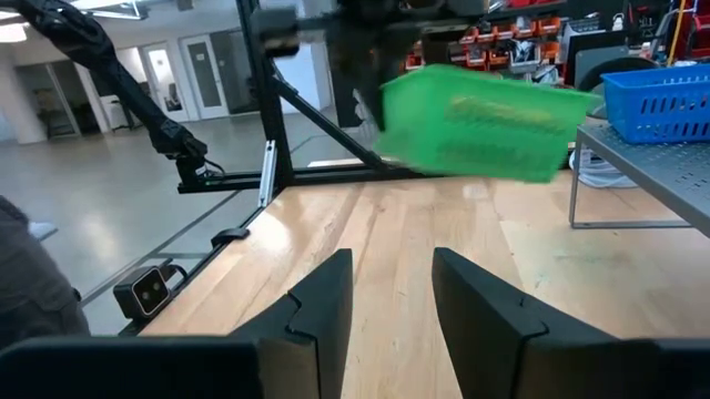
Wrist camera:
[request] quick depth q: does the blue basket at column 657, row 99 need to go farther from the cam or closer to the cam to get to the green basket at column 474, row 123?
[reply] Closer
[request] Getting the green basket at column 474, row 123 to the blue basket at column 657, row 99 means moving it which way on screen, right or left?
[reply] Right
